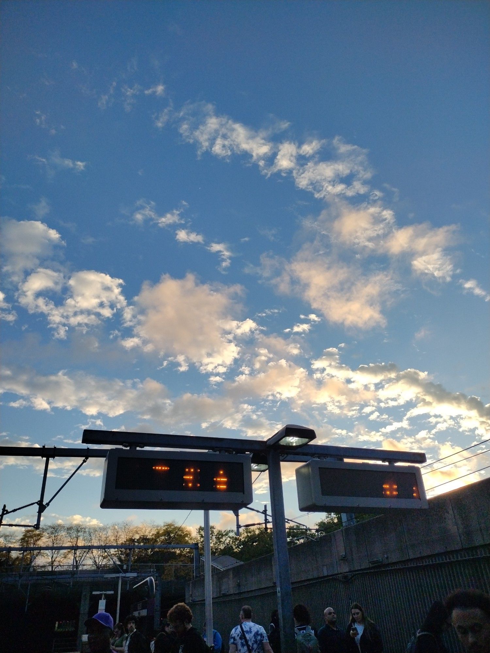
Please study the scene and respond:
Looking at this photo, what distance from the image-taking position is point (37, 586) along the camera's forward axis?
42.3m

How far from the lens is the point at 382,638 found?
34.6 ft

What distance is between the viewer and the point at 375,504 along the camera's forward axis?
997 cm

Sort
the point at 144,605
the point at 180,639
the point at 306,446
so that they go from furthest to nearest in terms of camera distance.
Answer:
the point at 144,605 > the point at 306,446 > the point at 180,639

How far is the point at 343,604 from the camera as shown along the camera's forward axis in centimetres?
1215

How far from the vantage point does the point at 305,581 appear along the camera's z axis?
1471 cm

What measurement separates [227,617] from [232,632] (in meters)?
15.5

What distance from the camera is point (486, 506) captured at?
28.8 feet

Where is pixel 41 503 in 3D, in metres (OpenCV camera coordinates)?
(-4.28, 3.74, 9.45)

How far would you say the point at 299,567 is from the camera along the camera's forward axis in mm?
15516

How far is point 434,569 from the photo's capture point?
372 inches

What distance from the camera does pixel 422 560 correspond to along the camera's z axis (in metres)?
9.93

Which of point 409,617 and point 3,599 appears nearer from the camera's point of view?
point 409,617

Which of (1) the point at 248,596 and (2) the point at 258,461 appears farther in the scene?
(1) the point at 248,596

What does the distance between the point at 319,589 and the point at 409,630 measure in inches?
164

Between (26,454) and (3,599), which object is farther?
(3,599)

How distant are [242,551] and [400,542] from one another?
207ft

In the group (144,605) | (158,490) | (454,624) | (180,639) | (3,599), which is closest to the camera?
(454,624)

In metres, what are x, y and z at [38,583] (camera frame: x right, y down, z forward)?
(-19.44, 24.24, 42.16)

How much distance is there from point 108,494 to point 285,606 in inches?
165

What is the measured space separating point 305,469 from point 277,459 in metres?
0.68

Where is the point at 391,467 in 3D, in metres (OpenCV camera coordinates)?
(3.47, 3.34, 10.58)

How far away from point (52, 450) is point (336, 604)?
29.3 feet
